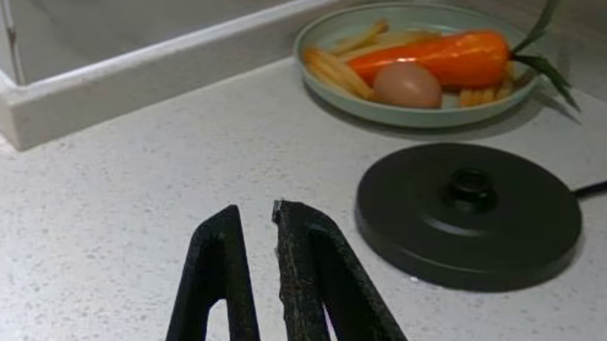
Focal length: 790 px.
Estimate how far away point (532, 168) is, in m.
0.523
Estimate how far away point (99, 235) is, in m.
0.518
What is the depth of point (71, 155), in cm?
59.4
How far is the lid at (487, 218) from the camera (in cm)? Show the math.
Real size ≈ 13.7 cm
Edges: (356, 200), (580, 232)
Size in the image = √((580 - 356)² + (232 - 200)²) = 226 px
Distance = focal length × real size / size in the image = 790 × 13.7 / 226 = 47.9 cm
